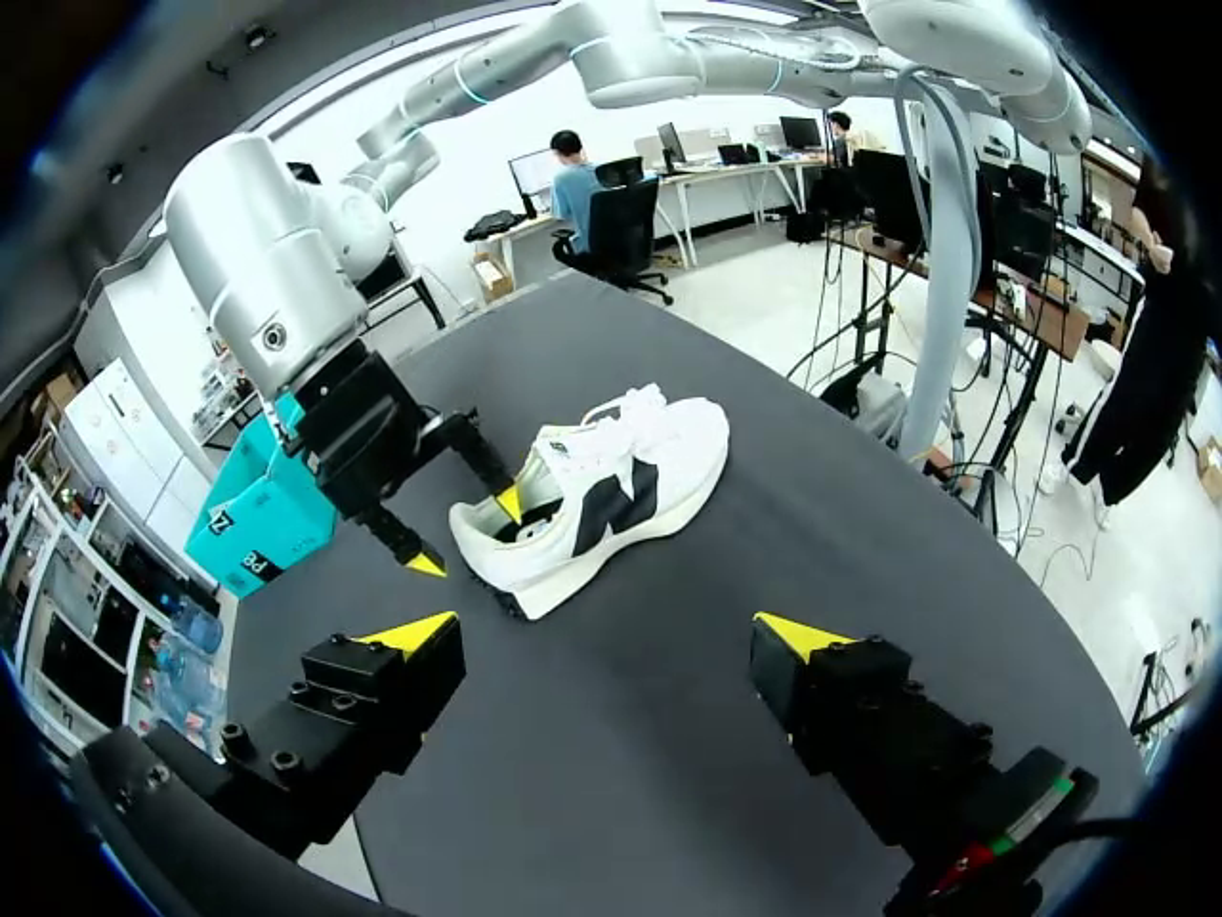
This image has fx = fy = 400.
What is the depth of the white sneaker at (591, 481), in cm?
36.3
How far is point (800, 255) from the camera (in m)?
2.700
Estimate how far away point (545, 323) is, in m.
0.830
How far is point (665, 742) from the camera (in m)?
0.247
